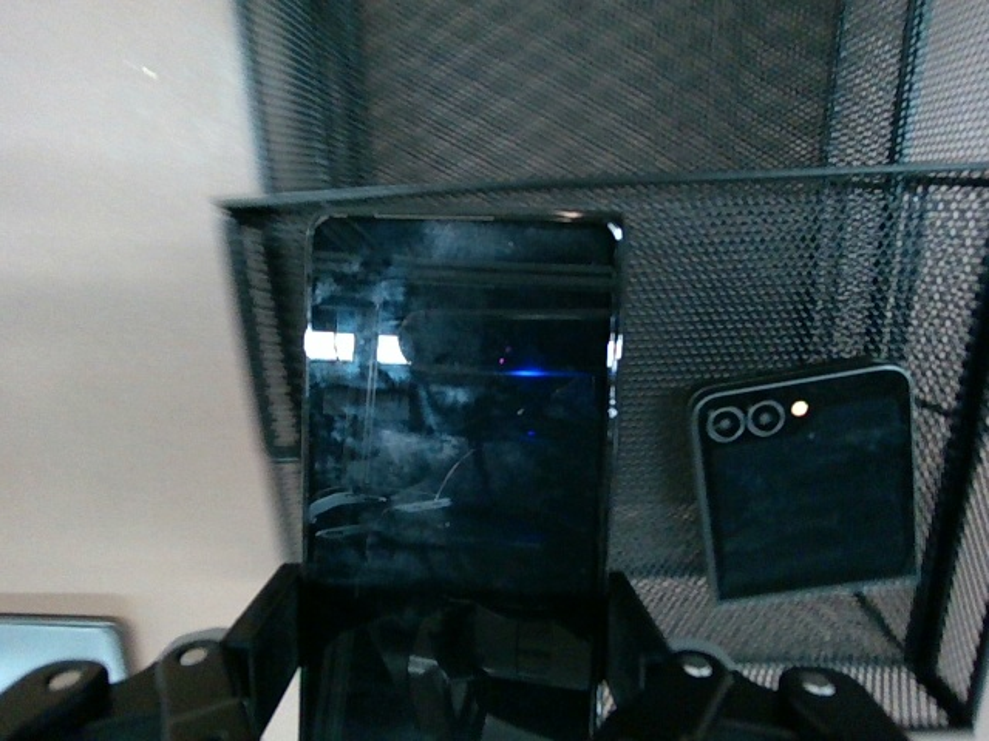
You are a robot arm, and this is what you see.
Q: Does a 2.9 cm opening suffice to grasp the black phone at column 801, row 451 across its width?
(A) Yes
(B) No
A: B
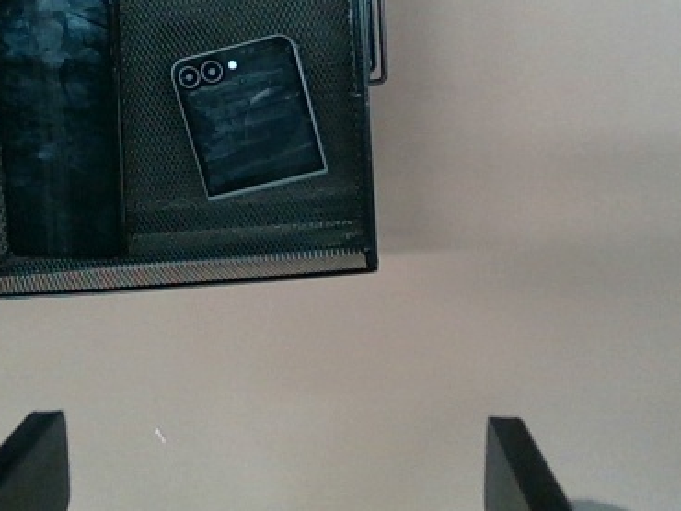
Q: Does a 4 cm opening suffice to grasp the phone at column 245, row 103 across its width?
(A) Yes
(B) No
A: B
